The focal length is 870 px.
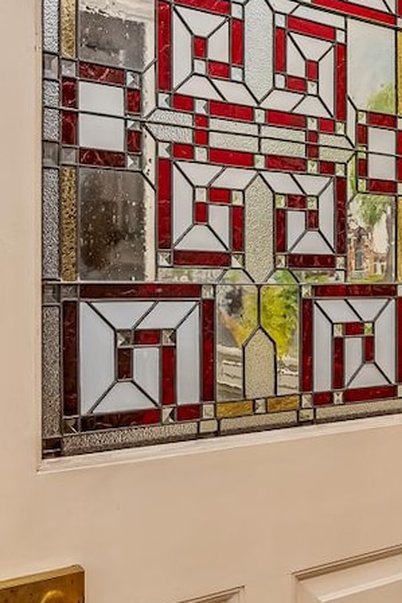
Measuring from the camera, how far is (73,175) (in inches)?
47.2

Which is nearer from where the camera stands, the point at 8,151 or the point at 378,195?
the point at 8,151

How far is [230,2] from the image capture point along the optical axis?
1331 millimetres

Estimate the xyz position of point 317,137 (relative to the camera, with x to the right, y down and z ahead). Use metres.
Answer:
(0.20, -0.27, 1.44)

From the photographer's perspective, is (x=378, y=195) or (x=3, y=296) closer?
(x=3, y=296)

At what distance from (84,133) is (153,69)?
150mm

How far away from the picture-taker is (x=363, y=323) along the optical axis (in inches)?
59.7

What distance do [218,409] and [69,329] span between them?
29cm

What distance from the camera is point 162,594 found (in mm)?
1274

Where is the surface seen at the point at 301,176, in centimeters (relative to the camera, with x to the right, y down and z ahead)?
(17, -21, 142)

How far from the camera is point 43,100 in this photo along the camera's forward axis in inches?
45.9

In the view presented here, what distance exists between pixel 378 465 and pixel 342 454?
9 cm

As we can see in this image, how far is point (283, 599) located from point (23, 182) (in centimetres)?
78

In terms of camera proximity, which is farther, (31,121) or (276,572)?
(276,572)

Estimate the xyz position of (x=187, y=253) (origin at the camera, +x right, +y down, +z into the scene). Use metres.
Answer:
(-0.02, -0.07, 1.30)

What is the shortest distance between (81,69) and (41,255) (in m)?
0.26

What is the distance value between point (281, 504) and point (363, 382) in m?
0.27

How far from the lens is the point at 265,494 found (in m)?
1.38

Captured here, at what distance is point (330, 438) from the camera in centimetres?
145

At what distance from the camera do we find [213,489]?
1.32 meters

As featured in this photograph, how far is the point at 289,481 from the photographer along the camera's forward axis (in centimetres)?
140
